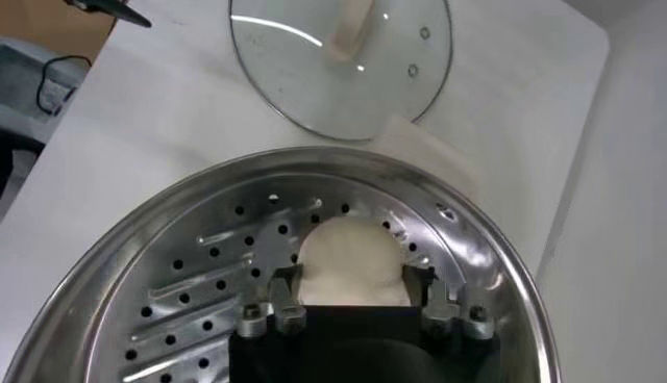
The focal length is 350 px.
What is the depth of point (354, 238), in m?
0.238
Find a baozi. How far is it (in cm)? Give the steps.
Pixel: (352, 262)
Edge pixels: (298, 261), (403, 261)
Apparent size = 403 − 298 = 105 px
Real size ≈ 7.2 cm
Distance = focal length × real size ÷ apparent size = 350 × 7.2 ÷ 105 = 24.0 cm
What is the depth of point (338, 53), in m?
0.429
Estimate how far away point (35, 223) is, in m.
0.349
